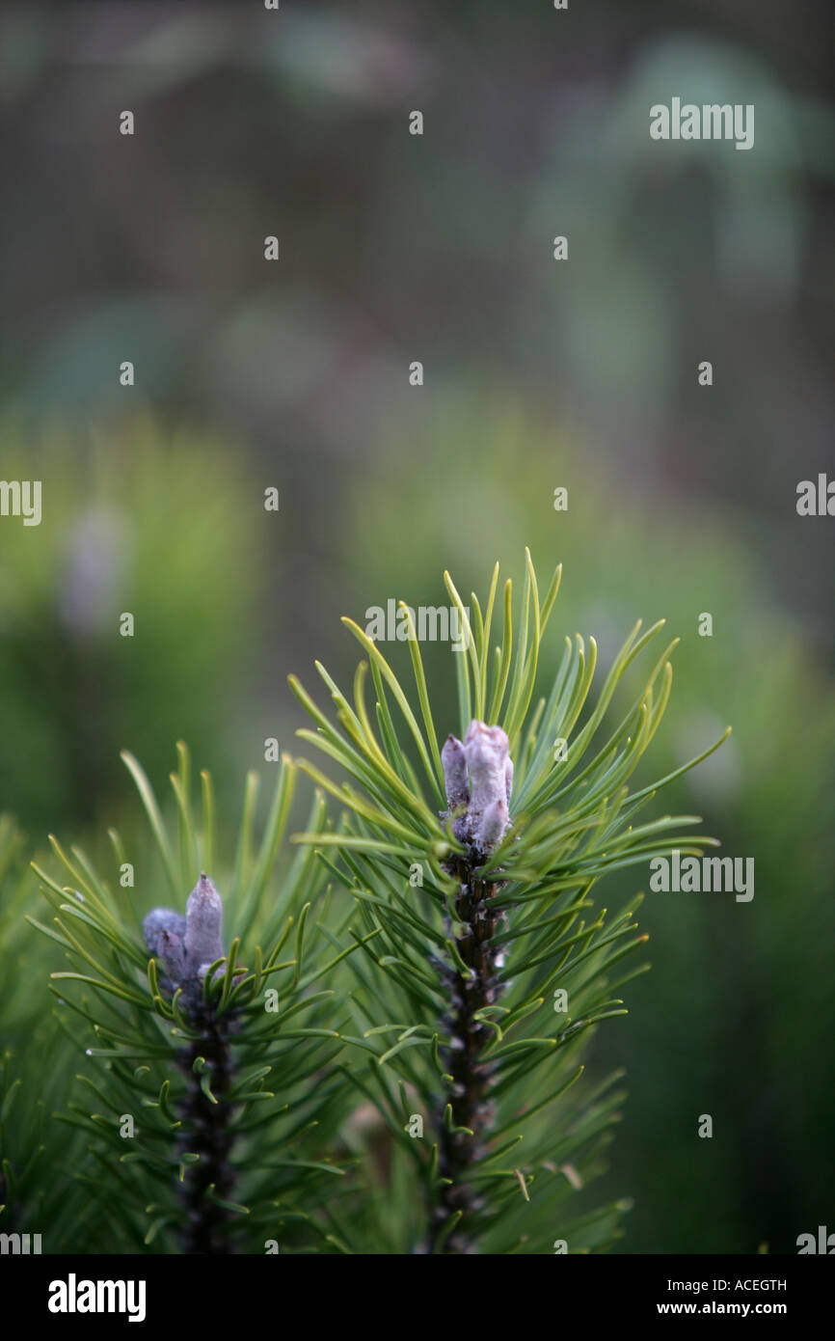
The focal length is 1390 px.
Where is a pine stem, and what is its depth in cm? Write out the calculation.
Pixel: (467, 1059)
Opposite edges: (453, 1252), (471, 866)
Apparent size = √((471 − 453)² + (1252 − 866)²) = 386 px
Real size ≈ 7.0 cm
Depth = focal length × real size ÷ apparent size = 1390 × 7.0 ÷ 386 = 25.2 cm
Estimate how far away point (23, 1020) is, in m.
0.291
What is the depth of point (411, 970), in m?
0.240
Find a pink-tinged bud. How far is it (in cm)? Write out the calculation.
Pixel: (202, 925)
Opposite edges: (196, 972), (205, 876)
Apparent size = √((205 − 196)² + (972 − 876)²) = 96 px
Real size ≈ 1.7 cm
Depth = focal length × real size ÷ apparent size = 1390 × 1.7 ÷ 96 = 24.6 cm
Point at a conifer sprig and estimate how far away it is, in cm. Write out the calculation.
Pixel: (490, 914)
Opposite edges: (490, 1246), (495, 570)
Apparent size = √((495 − 490)² + (1246 − 570)²) = 676 px
Real size ≈ 12.1 cm
Depth = focal length × real size ÷ apparent size = 1390 × 12.1 ÷ 676 = 24.9 cm
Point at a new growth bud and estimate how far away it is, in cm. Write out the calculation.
Pixel: (478, 784)
Opposite edges: (474, 721), (481, 852)
Apparent size = √((481 − 474)² + (852 − 721)²) = 131 px
Real size ≈ 2.2 cm
Depth = focal length × real size ÷ apparent size = 1390 × 2.2 ÷ 131 = 23.3 cm
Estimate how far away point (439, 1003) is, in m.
0.249
